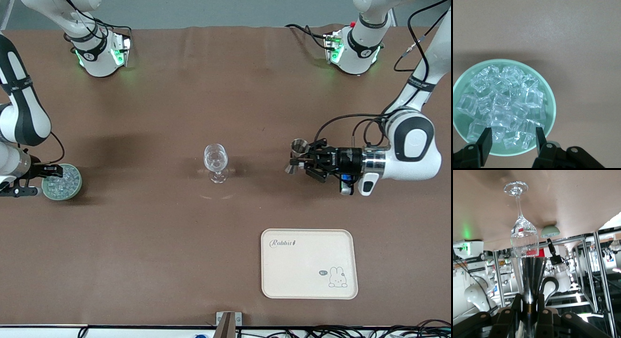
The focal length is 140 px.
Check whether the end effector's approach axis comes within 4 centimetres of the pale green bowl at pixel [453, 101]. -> no
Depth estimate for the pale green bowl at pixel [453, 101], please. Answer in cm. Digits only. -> 16.9
